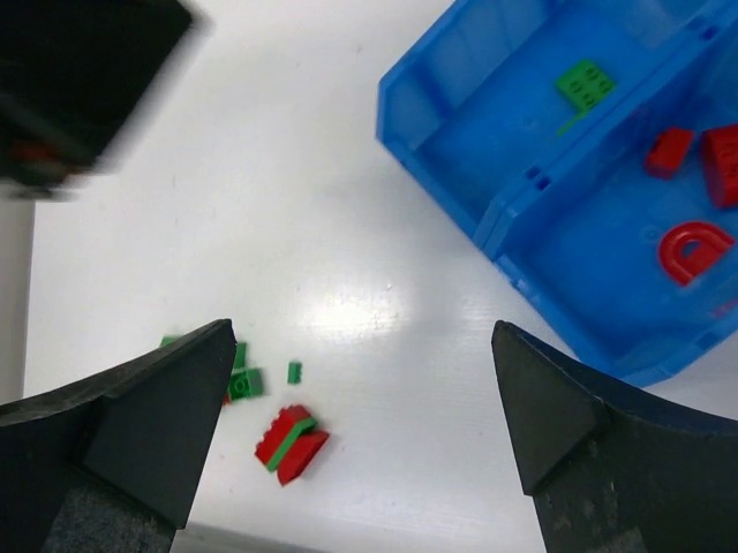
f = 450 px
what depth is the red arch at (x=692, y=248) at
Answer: 14.1in
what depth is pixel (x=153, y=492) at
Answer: 3.8in
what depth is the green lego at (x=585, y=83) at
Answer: 15.6in
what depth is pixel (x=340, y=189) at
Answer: 19.8in
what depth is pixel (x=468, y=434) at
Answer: 16.8in
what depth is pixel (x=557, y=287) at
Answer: 16.0in
